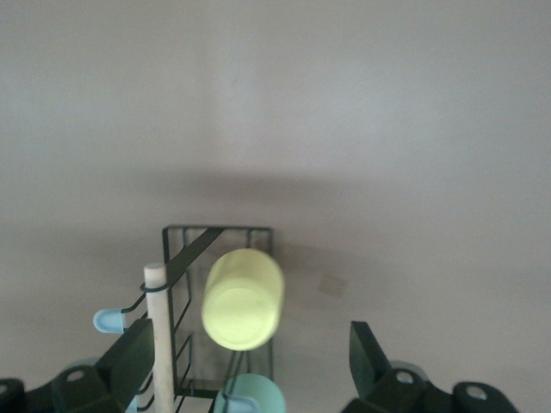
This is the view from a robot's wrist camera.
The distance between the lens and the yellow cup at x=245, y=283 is 10.2 in.
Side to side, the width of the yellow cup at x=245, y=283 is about 2.4 in.
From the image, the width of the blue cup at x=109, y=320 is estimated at 0.7 in.
